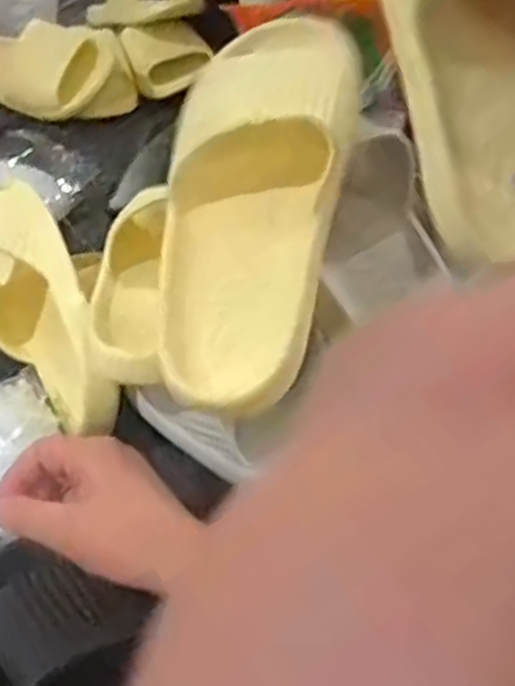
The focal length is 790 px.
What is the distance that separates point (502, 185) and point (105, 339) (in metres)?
0.243

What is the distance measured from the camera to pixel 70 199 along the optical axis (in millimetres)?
749

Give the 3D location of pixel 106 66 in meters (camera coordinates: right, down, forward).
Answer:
(-0.174, -0.317, 0.890)

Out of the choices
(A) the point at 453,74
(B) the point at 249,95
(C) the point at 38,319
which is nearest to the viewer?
(A) the point at 453,74

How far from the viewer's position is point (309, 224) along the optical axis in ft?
1.452

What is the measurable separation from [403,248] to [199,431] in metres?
0.182

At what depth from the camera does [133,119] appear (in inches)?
37.28

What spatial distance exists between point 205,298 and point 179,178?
74mm

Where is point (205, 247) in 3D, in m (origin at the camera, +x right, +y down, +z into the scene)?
(-0.031, -0.055, 0.453)

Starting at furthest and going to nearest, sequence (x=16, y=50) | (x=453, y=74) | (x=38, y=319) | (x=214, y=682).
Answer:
(x=16, y=50) > (x=38, y=319) > (x=453, y=74) > (x=214, y=682)

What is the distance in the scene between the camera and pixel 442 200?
409 mm

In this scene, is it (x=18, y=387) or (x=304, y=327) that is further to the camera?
(x=18, y=387)

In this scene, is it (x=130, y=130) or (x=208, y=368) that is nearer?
(x=208, y=368)

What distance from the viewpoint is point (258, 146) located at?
44.6 cm

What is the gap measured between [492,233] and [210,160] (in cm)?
16.1

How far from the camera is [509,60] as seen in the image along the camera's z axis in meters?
0.421

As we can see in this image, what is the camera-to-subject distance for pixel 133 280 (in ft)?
1.854

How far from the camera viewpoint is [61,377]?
58.2 cm

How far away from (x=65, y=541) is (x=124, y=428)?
0.144m

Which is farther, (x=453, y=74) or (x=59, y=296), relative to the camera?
(x=59, y=296)

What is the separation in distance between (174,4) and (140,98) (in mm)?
122

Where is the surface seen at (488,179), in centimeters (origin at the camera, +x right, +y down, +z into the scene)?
(11.8, -8.4, 41.1)

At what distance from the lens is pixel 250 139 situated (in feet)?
1.452
